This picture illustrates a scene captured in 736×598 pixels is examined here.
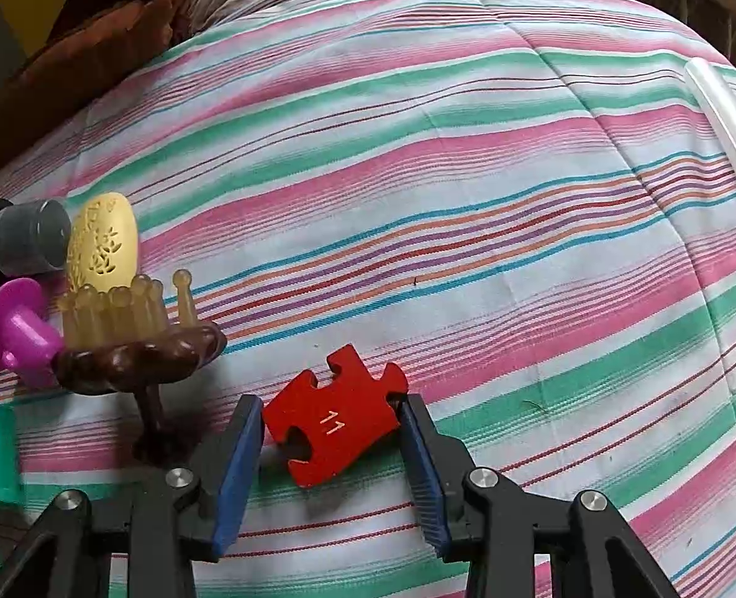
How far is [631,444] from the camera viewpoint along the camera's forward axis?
0.384 feet

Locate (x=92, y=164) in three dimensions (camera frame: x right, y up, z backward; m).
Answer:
(-0.197, 0.099, -0.213)

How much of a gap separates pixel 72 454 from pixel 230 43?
1.014ft

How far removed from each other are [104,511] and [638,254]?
0.706 ft

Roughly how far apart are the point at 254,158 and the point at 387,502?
176 mm

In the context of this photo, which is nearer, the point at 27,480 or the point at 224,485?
the point at 224,485

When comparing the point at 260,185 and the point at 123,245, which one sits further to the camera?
the point at 260,185

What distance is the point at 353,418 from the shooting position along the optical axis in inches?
4.51

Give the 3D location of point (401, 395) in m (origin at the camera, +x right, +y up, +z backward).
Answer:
(0.011, -0.031, -0.121)

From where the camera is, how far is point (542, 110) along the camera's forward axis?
0.18 meters

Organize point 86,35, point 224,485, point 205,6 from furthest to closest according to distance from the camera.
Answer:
point 205,6 → point 86,35 → point 224,485

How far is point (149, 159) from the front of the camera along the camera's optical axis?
8.00 inches

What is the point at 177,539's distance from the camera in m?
0.05

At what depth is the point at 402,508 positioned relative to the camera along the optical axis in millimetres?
119

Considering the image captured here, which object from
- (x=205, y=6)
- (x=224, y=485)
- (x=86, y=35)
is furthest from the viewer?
(x=205, y=6)

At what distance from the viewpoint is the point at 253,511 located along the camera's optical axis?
0.405ft

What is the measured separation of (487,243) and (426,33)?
0.573 feet

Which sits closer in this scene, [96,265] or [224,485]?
[224,485]

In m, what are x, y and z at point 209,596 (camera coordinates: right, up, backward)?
(-0.059, -0.118, -0.108)

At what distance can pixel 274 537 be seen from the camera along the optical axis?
11.8 cm

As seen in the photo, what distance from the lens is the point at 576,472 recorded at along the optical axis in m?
0.12

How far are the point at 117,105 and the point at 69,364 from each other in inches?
10.17

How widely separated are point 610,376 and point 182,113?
28.5 centimetres
